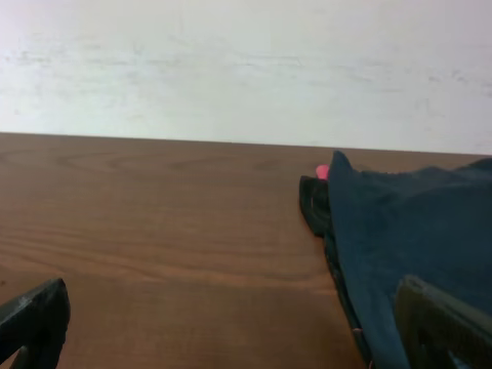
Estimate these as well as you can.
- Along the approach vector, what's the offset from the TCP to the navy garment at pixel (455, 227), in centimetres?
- Approx. 24.5 cm
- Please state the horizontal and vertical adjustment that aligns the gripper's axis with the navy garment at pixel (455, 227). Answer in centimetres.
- 25.1 cm to the right, 12.6 cm down
